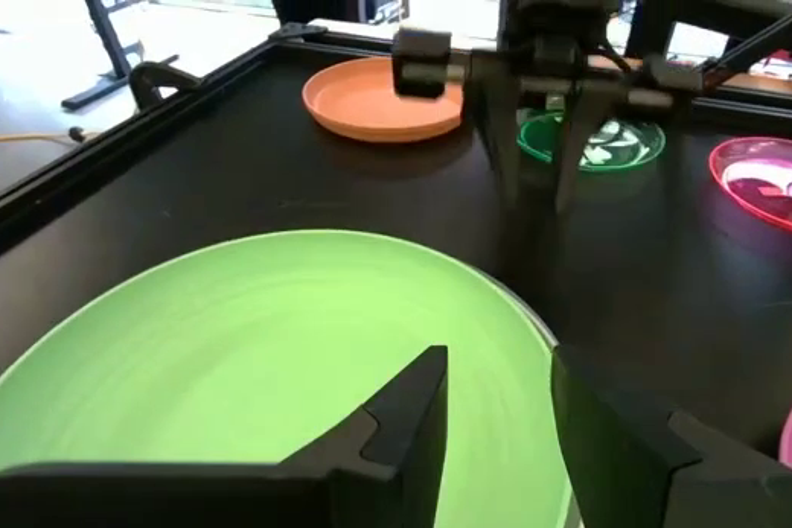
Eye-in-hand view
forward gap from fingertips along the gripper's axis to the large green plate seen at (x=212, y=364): 14 centimeters
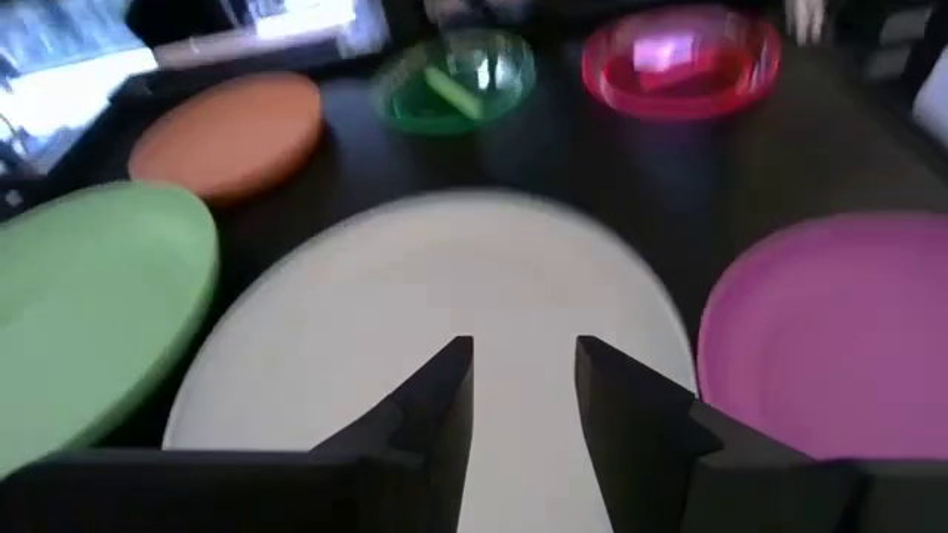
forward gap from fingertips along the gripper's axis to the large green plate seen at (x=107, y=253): 27 centimeters
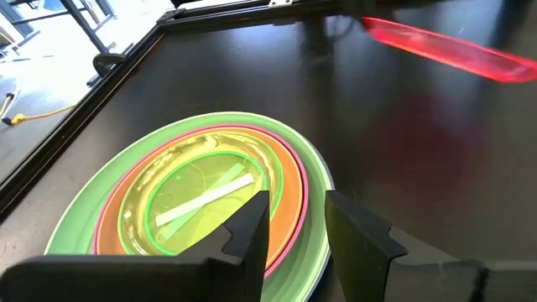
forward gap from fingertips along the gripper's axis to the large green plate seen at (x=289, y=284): 5 centimeters
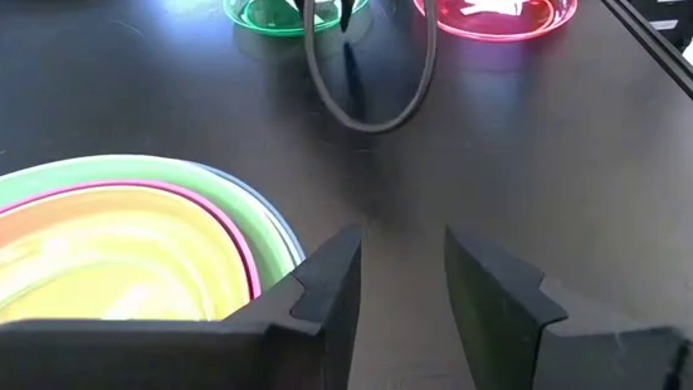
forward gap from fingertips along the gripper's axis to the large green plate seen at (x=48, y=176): 12 centimeters
